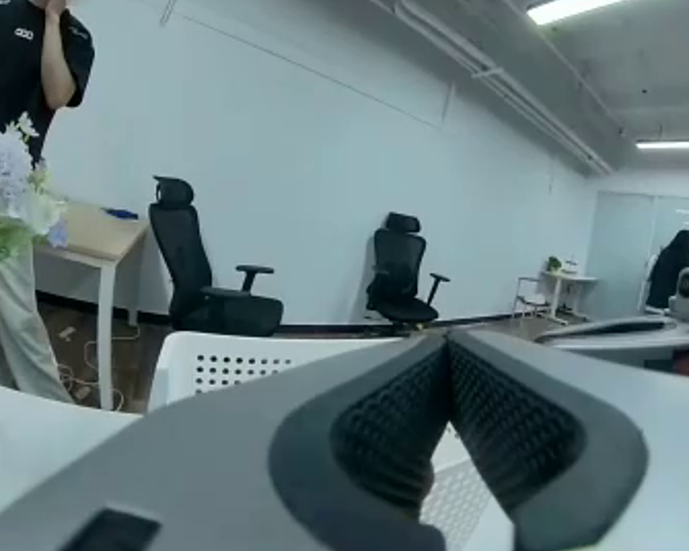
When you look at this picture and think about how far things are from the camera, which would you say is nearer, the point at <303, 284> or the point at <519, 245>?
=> point at <303, 284>
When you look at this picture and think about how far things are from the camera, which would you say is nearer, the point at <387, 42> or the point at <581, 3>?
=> point at <581, 3>
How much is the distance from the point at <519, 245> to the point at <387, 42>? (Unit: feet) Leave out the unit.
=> 10.3
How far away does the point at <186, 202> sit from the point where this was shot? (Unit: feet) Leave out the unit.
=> 6.2
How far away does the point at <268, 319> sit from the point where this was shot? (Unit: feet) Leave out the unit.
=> 6.2
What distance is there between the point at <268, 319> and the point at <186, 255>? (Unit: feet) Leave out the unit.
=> 1.9
